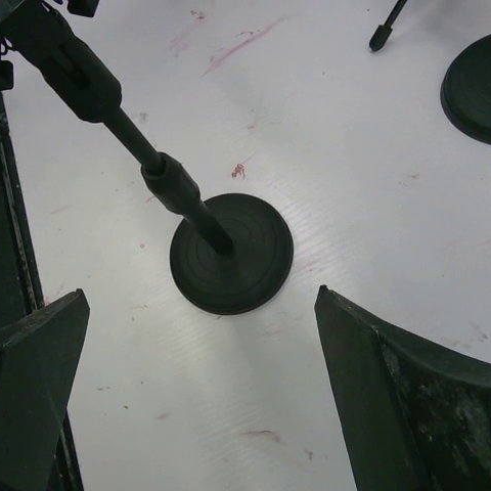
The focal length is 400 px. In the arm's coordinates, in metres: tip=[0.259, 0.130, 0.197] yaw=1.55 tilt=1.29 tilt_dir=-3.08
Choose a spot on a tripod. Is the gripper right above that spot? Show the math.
Tripod: at (231, 250)
Going straight down, the gripper lands at: (279, 361)
Error right in the picture ~ -0.032 m
Error up in the picture ~ 0.092 m
Picture right, in the arm's axes = (cos(yaw), sin(yaw)) = (cos(1.55), sin(1.55)) = (0.021, 1.000)
Picture up, in the arm's axes = (-sin(yaw), cos(yaw)) = (-1.000, 0.021)
Move = error right * picture right + error up * picture up = -0.032 * (0.021, 1.000) + 0.092 * (-1.000, 0.021) = (-0.093, -0.030) m
Goal = tip + move = (0.259, 0.130) + (-0.093, -0.030) = (0.166, 0.100) m
Length of the move = sqrt((-0.093)**2 + (-0.030)**2) = 0.098 m
Lined up (within 0.02 m)? 0.098 >= 0.02, so no
